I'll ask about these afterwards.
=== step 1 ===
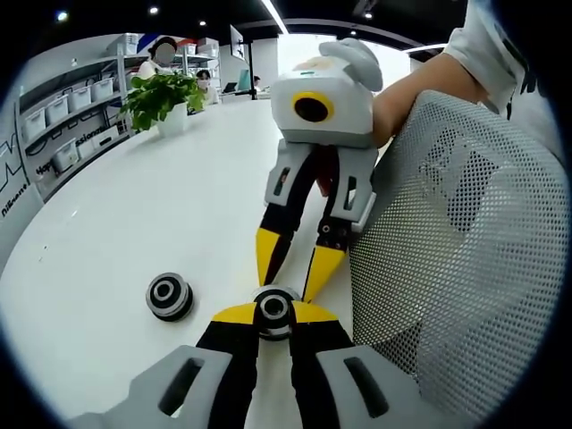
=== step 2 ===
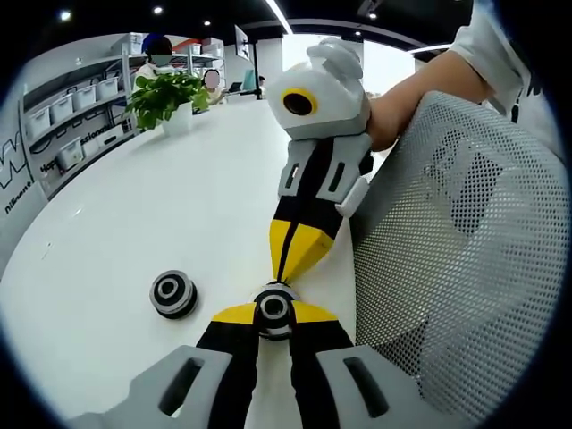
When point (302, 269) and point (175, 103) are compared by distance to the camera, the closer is point (302, 269).
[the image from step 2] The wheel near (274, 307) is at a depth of 12.7 centimeters.
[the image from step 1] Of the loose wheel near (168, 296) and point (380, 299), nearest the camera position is the loose wheel near (168, 296).
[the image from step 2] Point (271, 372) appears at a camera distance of 9.8 centimeters.
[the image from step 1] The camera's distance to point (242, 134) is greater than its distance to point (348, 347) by 45.4 centimeters.
